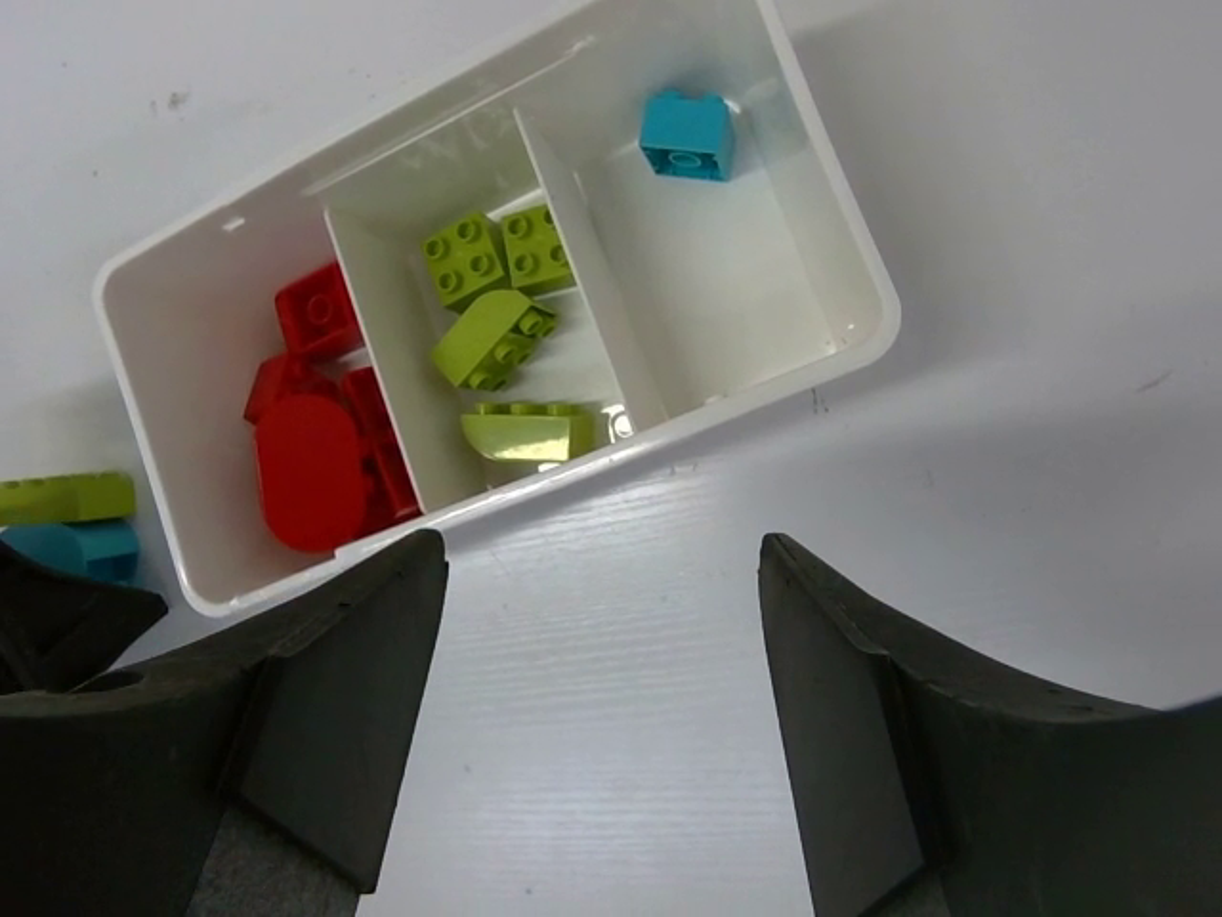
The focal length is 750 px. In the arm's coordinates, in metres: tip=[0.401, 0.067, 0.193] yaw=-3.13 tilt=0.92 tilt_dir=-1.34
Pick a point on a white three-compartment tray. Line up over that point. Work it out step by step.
White three-compartment tray: at (728, 297)
Where the gripper would land: (730, 506)
Offset right in the image ≈ 0.000 m
Offset up in the image ≈ 0.087 m
Image right, in the arm's axes = (cos(yaw), sin(yaw)) = (cos(-3.13), sin(-3.13)) = (-1.000, -0.012)
Image up, in the arm's axes = (-sin(yaw), cos(yaw)) = (0.012, -1.000)
Move = offset right × image right + offset up × image up = 0.000 × (-1.000, -0.012) + 0.087 × (0.012, -1.000) = (0.001, -0.087) m
Target = tip + move = (0.401, 0.067) + (0.001, -0.087) = (0.402, -0.020) m
Length of the move = √(0.001² + (-0.087)²) = 0.087 m
Lined up before the move (within 0.02 m)? 0.087 ≥ 0.02, so no
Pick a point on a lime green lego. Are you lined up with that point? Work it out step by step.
Lime green lego: at (499, 333)
Where the gripper would land: (730, 506)
Offset right in the image ≈ -0.086 m
Offset up in the image ≈ 0.069 m
Image right, in the arm's axes = (cos(yaw), sin(yaw)) = (cos(-3.13), sin(-3.13)) = (-1.000, -0.012)
Image up, in the arm's axes = (-sin(yaw), cos(yaw)) = (0.012, -1.000)
Move = offset right × image right + offset up × image up = -0.086 × (-1.000, -0.012) + 0.069 × (0.012, -1.000) = (0.087, -0.068) m
Target = tip + move = (0.401, 0.067) + (0.087, -0.068) = (0.488, -0.001) m
Length of the move = √(0.087² + (-0.068)²) = 0.110 m
Lined up (within 0.02 m)? 0.110 ≥ 0.02, so no
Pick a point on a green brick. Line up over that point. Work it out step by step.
Green brick: at (464, 256)
Where the gripper would land: (730, 506)
Offset right in the image ≈ -0.108 m
Offset up in the image ≈ 0.105 m
Image right, in the arm's axes = (cos(yaw), sin(yaw)) = (cos(-3.13), sin(-3.13)) = (-1.000, -0.012)
Image up, in the arm's axes = (-sin(yaw), cos(yaw)) = (0.012, -1.000)
Move = offset right × image right + offset up × image up = -0.108 × (-1.000, -0.012) + 0.105 × (0.012, -1.000) = (0.109, -0.104) m
Target = tip + move = (0.401, 0.067) + (0.109, -0.104) = (0.510, -0.037) m
Length of the move = √(0.109² + (-0.104)²) = 0.151 m
Lined up before the move (within 0.02 m)? 0.151 ≥ 0.02, so no
